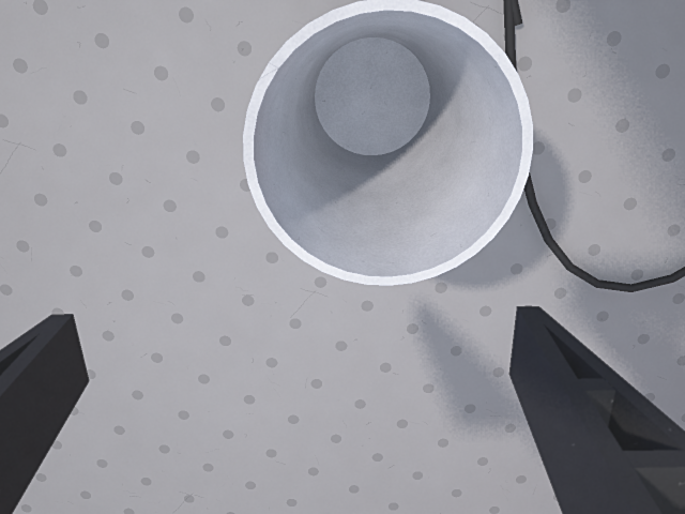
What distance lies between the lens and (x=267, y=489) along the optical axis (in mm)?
372

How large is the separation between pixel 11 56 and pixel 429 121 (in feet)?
0.625

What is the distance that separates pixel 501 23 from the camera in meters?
0.267

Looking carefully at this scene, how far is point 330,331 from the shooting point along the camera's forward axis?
0.328 meters

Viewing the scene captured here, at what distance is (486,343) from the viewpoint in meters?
0.331

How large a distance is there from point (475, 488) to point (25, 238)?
0.961 ft

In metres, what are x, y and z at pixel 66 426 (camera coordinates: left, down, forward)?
(0.160, 0.099, 0.354)

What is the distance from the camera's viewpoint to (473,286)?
317mm

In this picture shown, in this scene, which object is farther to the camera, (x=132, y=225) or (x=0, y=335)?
(x=0, y=335)

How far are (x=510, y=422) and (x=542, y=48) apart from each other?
0.206 meters

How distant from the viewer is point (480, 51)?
0.171 m

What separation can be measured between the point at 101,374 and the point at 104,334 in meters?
0.026

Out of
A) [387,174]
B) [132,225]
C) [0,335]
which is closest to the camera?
[387,174]

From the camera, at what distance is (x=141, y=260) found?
31.2 cm

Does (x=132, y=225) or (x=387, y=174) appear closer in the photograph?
(x=387, y=174)

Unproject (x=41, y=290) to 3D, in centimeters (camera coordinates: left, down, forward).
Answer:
(15.8, 1.8, 31.9)

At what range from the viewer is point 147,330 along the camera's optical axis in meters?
0.328
